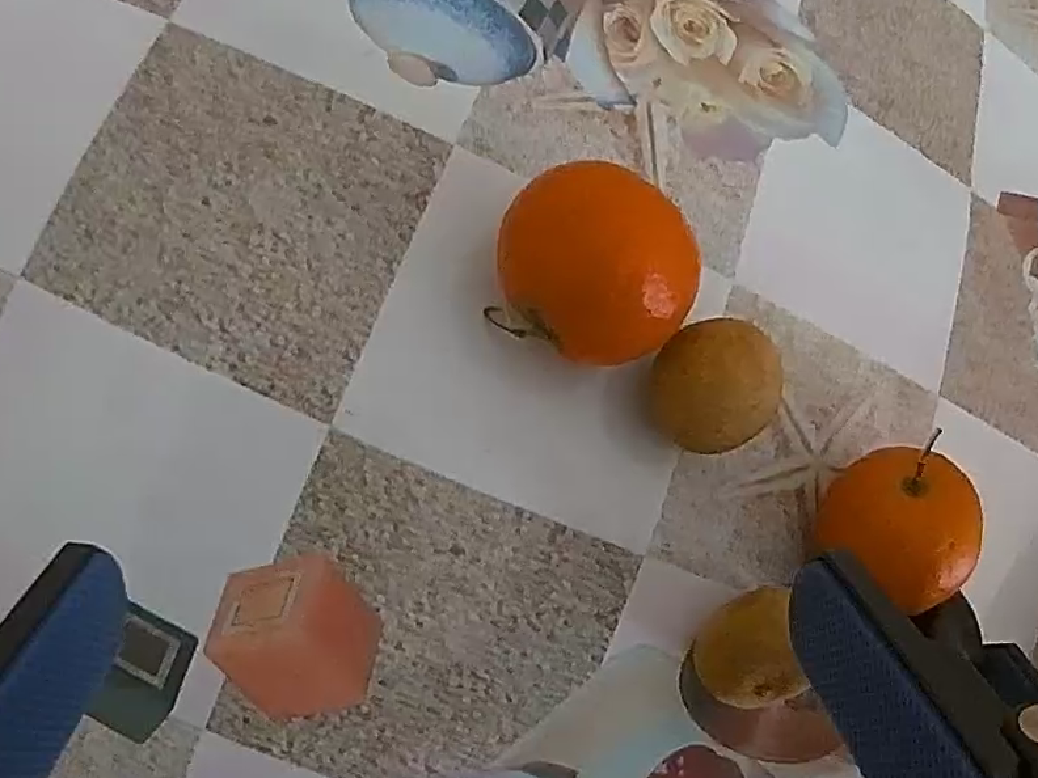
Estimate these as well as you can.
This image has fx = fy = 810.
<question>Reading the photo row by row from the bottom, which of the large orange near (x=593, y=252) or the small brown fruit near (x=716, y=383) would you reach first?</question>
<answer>the small brown fruit</answer>
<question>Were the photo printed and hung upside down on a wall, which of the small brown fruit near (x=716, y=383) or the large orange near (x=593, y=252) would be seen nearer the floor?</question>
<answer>the large orange</answer>
